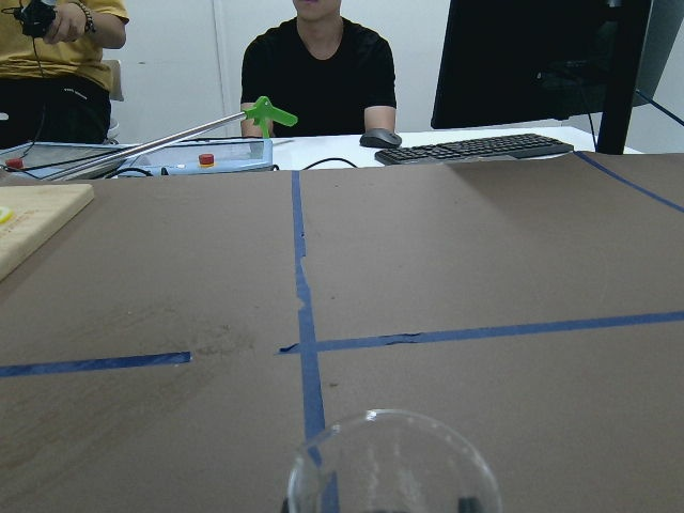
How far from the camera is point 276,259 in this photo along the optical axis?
42.0 centimetres

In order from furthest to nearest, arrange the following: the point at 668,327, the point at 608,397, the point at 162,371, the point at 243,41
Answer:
1. the point at 243,41
2. the point at 668,327
3. the point at 162,371
4. the point at 608,397

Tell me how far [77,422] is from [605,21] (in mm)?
865

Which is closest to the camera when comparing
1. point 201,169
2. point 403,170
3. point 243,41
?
point 403,170

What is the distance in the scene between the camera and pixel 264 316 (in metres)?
0.338

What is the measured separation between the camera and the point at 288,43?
141.0cm

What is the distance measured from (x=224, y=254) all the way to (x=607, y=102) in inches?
25.15

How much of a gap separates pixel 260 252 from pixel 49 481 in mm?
244

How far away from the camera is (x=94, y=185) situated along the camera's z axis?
612 mm

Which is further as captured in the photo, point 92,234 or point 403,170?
point 403,170

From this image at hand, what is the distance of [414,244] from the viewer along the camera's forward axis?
444mm

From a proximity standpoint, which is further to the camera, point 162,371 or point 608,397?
point 162,371

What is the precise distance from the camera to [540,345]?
30.5cm

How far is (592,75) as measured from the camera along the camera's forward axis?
0.805 meters

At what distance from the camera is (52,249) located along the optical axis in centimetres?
44.2

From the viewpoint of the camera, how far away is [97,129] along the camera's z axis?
1.539 meters

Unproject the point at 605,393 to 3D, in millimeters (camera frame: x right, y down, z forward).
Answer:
(141, 75, 265)

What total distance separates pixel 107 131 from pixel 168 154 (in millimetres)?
714

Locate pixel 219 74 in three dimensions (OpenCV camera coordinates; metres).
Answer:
(-0.593, -0.867, 2.373)

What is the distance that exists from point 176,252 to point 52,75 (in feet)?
4.576

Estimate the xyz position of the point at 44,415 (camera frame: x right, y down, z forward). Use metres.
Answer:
(-0.154, 0.083, 0.254)

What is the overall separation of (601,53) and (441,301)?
660mm

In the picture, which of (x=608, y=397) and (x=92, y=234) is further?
(x=92, y=234)
